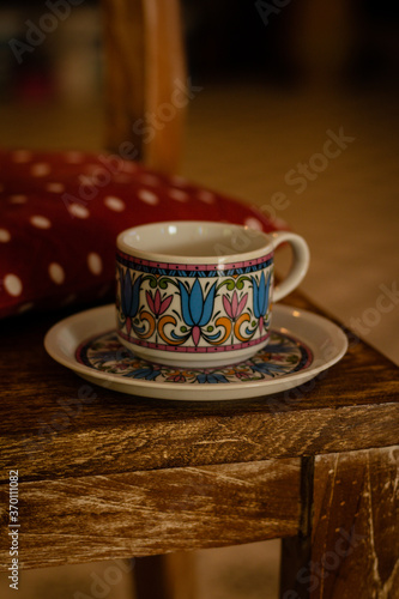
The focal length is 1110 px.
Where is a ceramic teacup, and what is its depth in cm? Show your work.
Location: (200, 291)
Opposite edges: (116, 308), (306, 270)
Apparent span = √((306 − 116)² + (308 − 270)²) = 194 px
Physical span ≈ 9.7 cm
Distance from the camera = focal length × physical span ÷ apparent span = 1110 × 9.7 ÷ 194 = 55.5 cm
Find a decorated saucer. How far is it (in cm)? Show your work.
Location: (234, 381)
Opposite edges: (47, 350), (339, 357)
Apparent span = √((339 − 47)² + (357 − 350)²) = 292 px
Physical span ≈ 15.0 cm
Distance from the camera = focal length × physical span ÷ apparent span = 1110 × 15.0 ÷ 292 = 57.0 cm
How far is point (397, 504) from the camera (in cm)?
53.9
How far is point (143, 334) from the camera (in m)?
0.556
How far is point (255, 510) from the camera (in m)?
0.535
